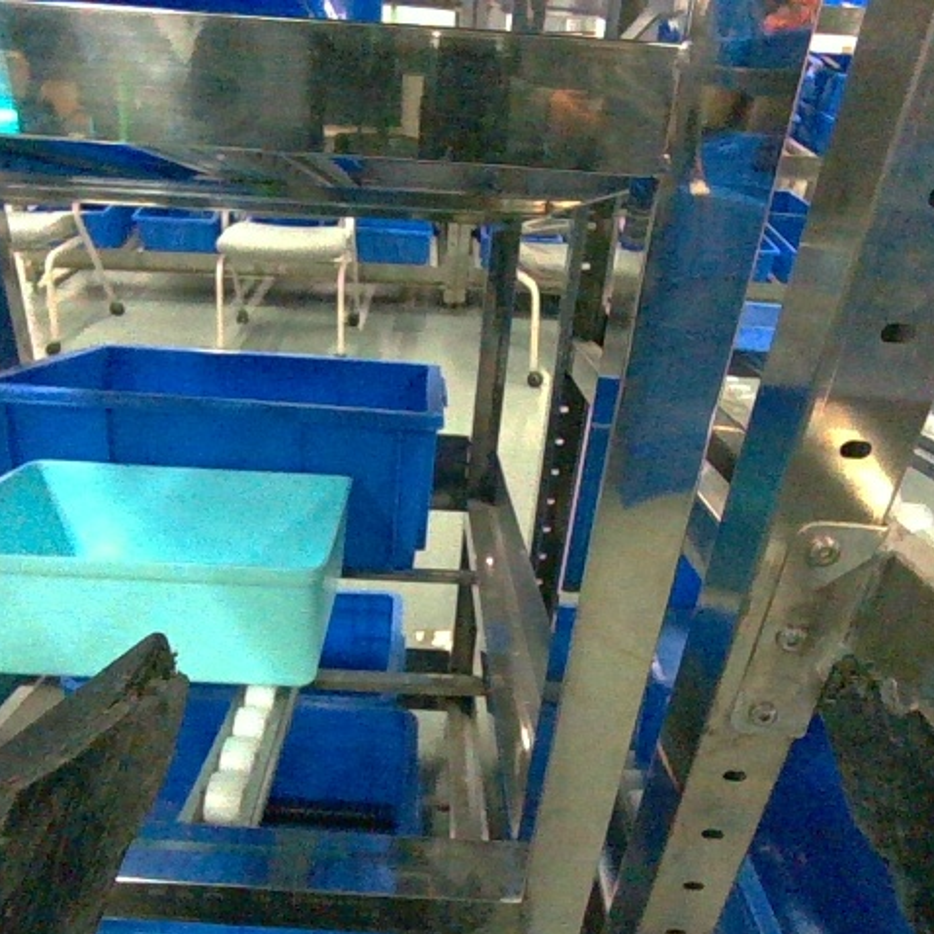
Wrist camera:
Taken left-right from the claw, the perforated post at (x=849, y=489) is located 16.1cm to the right.
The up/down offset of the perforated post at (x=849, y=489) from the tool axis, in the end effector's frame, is 9.5cm down.
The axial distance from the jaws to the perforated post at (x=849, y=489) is 20.8cm.
